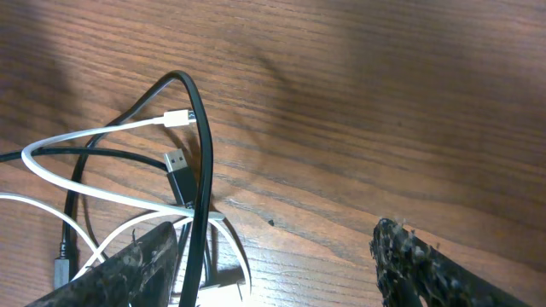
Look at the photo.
- Point (373, 275): more than 10cm from the lens or not? True or false?
- true
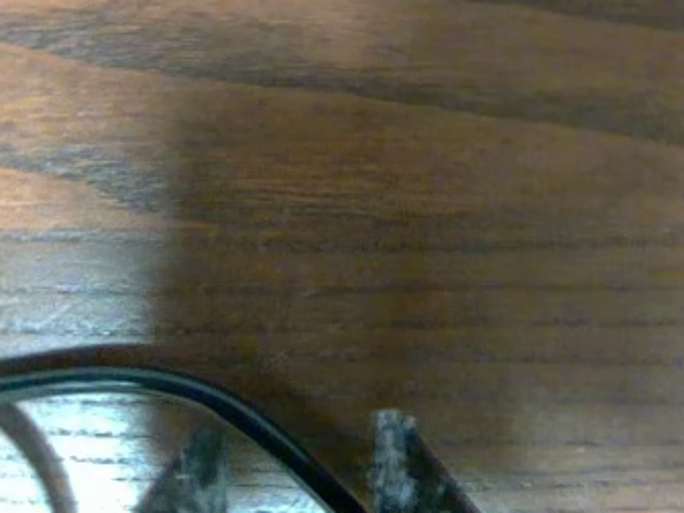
- Point (534, 112): more than 20cm from the lens or not? True or false?
- false
